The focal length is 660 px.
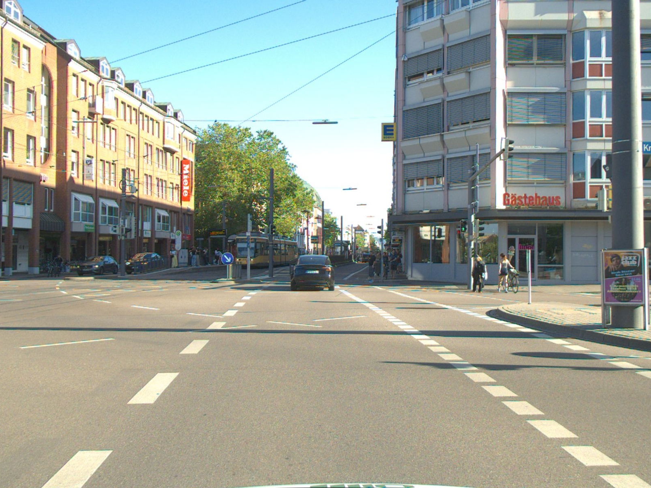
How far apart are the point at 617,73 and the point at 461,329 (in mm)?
5080

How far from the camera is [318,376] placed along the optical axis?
25.3ft

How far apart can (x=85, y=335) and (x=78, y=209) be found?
4678 cm

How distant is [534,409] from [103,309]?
14590 millimetres

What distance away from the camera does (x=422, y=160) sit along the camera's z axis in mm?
37908

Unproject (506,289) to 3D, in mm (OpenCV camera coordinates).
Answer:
(8119, 1952, 29468)

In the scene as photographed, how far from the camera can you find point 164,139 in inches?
3034

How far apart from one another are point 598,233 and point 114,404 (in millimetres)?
32355

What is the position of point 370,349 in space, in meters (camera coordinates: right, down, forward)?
(0.67, 1.51, 9.86)

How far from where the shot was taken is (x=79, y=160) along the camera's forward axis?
56475 millimetres

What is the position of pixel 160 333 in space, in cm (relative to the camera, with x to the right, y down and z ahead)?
(-304, 157, 1212)

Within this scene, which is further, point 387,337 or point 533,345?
point 387,337

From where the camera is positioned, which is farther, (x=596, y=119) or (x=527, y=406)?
(x=596, y=119)

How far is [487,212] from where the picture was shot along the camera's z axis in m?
33.8

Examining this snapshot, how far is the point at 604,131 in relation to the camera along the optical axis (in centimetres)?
3401

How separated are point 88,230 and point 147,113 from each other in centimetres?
1967

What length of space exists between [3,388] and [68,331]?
19.1ft

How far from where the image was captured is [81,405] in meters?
6.41

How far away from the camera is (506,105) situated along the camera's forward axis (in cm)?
3456

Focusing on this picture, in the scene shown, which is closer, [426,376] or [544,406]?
[544,406]

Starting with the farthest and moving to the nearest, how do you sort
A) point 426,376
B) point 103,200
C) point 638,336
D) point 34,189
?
1. point 103,200
2. point 34,189
3. point 638,336
4. point 426,376

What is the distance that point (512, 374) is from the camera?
26.0 feet

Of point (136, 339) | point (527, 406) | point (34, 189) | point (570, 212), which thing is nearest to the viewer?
point (527, 406)
